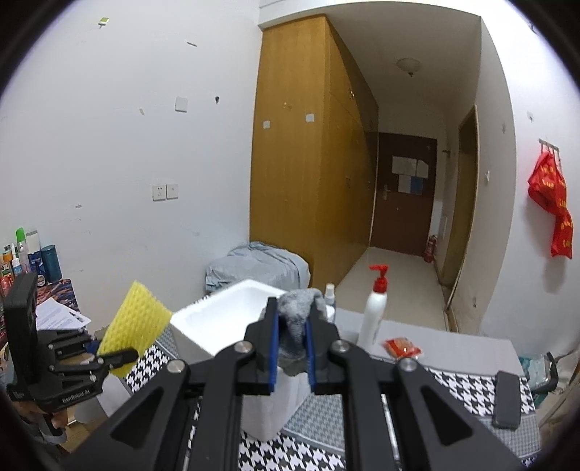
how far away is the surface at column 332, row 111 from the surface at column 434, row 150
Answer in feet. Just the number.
8.6
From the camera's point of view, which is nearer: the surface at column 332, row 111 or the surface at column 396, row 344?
surface at column 396, row 344
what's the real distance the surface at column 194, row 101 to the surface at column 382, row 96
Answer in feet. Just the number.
10.0
